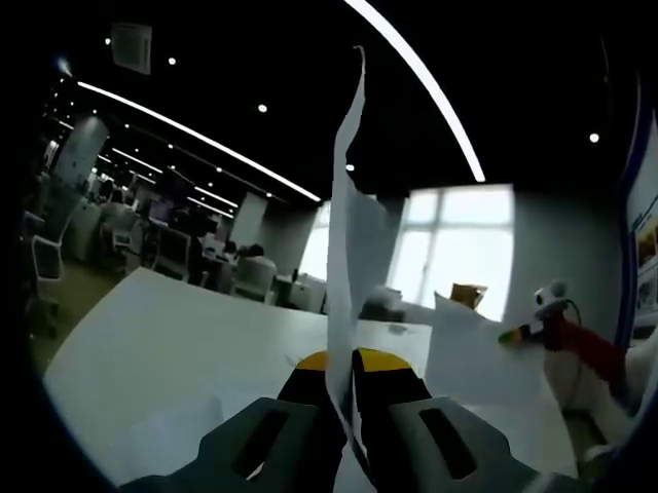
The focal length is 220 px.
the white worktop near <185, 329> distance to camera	0.34 meters
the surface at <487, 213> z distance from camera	2.40 meters
